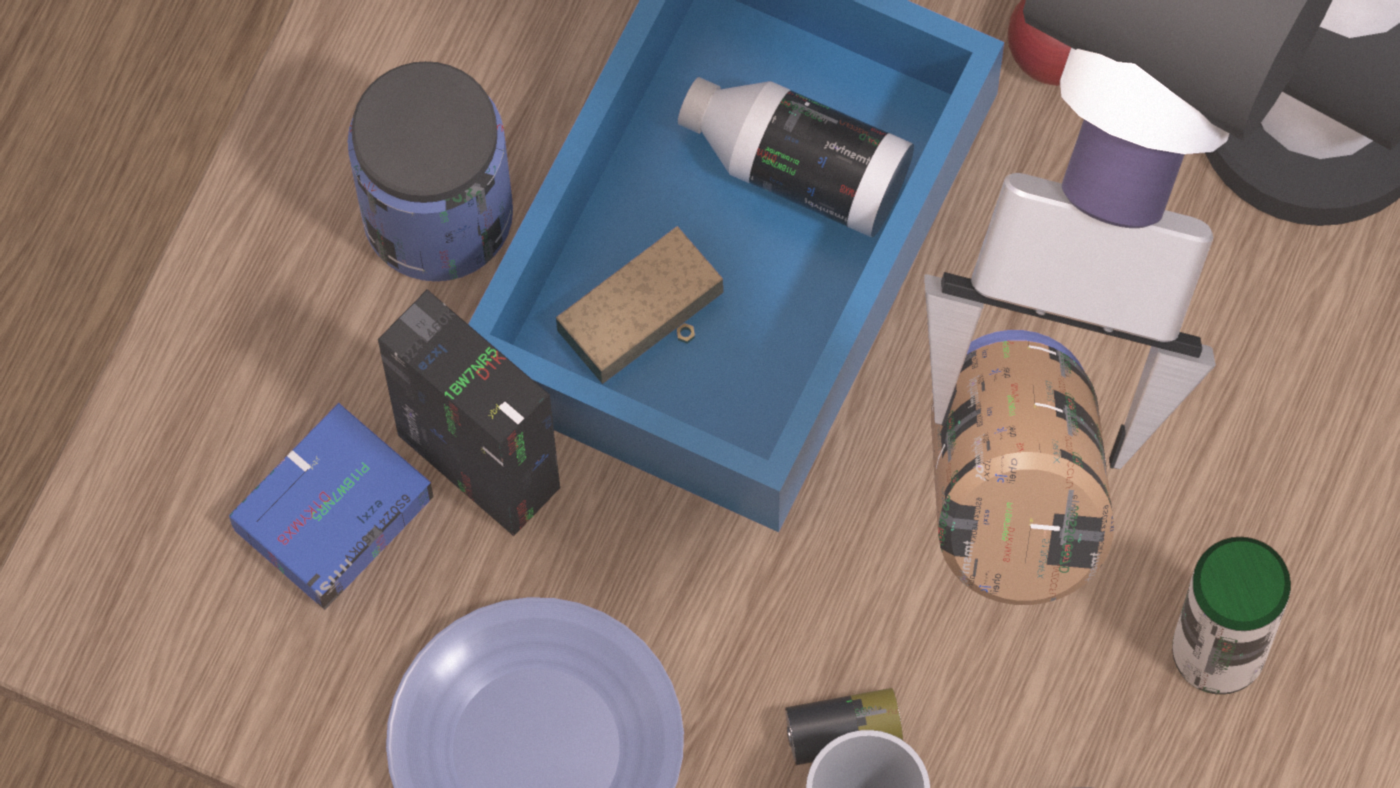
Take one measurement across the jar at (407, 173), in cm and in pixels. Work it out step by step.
True size: about 8.6 cm
Opposite edges: (354, 180), (507, 161)
Apparent size = sqrt((507 - 354)^2 + (180 - 161)^2) = 154 px
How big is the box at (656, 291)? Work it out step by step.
True size: about 9.3 cm
Opposite edges: (576, 352), (703, 256)
Apparent size = sqrt((703 - 576)^2 + (352 - 256)^2) = 159 px
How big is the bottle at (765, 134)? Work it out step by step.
True size: about 13.5 cm
Opposite edges: (685, 99), (898, 193)
Apparent size = sqrt((898 - 685)^2 + (193 - 99)^2) = 233 px
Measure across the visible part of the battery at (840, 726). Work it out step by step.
True size: about 6.3 cm
Opposite edges: (787, 736), (899, 716)
Apparent size = sqrt((899 - 787)^2 + (736 - 716)^2) = 114 px
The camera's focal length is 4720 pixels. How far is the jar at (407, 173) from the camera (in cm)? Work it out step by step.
Depth = focal length * true size / apparent size = 4720 * 8.6 / 154 = 263.6 cm
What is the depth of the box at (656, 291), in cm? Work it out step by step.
Depth = focal length * true size / apparent size = 4720 * 9.3 / 159 = 276.1 cm
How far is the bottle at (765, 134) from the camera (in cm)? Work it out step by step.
Depth = focal length * true size / apparent size = 4720 * 13.5 / 233 = 273.5 cm
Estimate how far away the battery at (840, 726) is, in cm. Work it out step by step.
Depth = focal length * true size / apparent size = 4720 * 6.3 / 114 = 260.8 cm
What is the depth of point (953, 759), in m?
2.639
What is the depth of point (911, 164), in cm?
275.5
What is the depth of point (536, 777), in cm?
263.3
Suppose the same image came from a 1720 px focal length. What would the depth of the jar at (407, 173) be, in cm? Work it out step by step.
Depth = focal length * true size / apparent size = 1720 * 8.6 / 154 = 96.1 cm
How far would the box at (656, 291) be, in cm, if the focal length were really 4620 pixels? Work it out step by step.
Depth = focal length * true size / apparent size = 4620 * 9.3 / 159 = 270.2 cm
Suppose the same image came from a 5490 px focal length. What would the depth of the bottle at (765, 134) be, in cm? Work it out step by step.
Depth = focal length * true size / apparent size = 5490 * 13.5 / 233 = 318.1 cm
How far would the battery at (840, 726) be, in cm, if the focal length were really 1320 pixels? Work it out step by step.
Depth = focal length * true size / apparent size = 1320 * 6.3 / 114 = 72.9 cm
